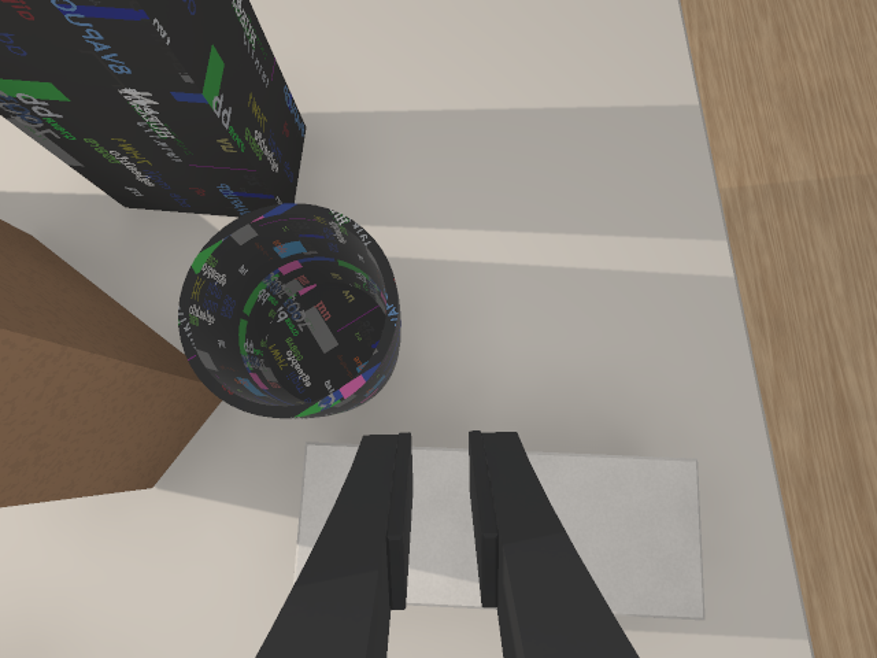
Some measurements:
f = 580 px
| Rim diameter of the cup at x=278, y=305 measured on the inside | 2.1 inches |
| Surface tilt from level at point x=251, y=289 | 85 degrees |
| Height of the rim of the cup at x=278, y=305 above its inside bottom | 2.1 inches |
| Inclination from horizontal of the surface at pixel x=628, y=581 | 0 degrees |
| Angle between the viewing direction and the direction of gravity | 12 degrees |
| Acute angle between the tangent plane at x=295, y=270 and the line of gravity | 6 degrees |
